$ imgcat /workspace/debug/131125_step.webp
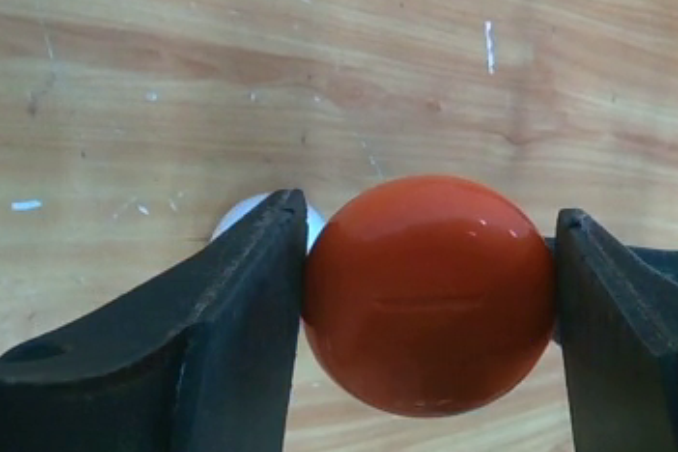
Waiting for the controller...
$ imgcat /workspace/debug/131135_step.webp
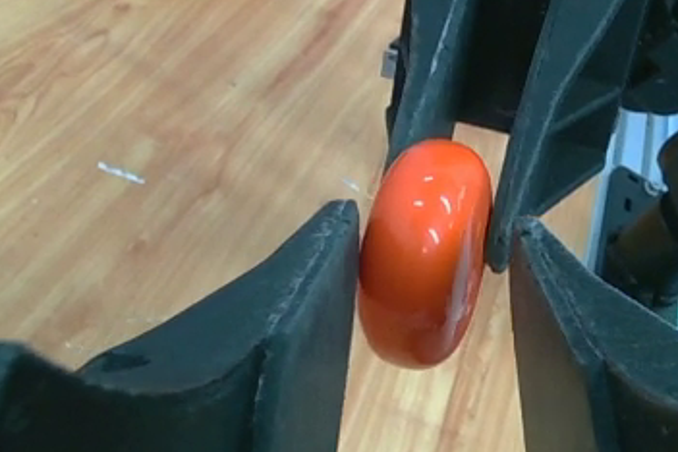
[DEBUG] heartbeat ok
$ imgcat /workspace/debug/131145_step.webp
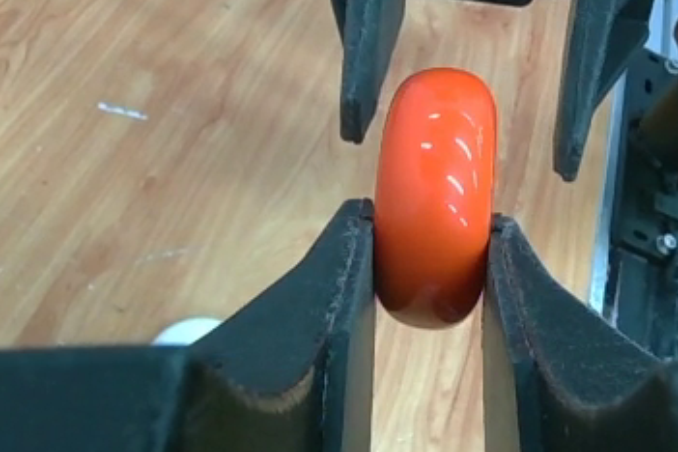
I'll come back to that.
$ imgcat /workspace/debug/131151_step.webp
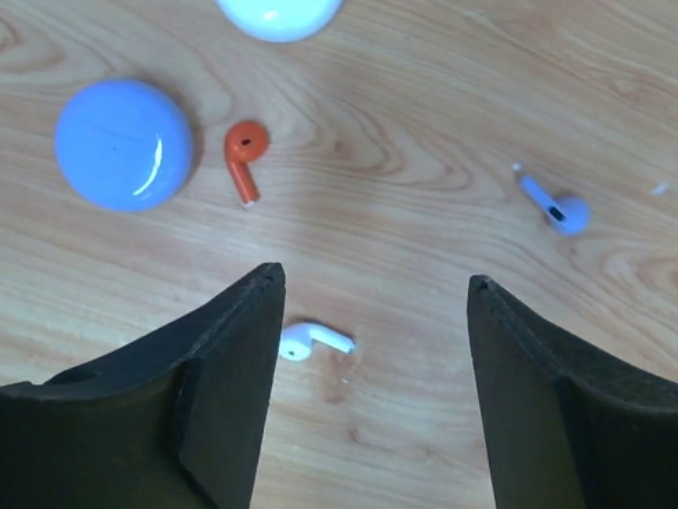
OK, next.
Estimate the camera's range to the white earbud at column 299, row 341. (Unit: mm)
Its depth is about 223mm.
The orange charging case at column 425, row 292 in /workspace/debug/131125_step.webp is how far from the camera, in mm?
It's 134mm away.
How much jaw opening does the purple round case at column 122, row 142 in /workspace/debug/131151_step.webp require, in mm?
That'd be about 48mm.
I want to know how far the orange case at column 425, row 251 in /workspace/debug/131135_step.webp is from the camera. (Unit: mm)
That's 143mm.
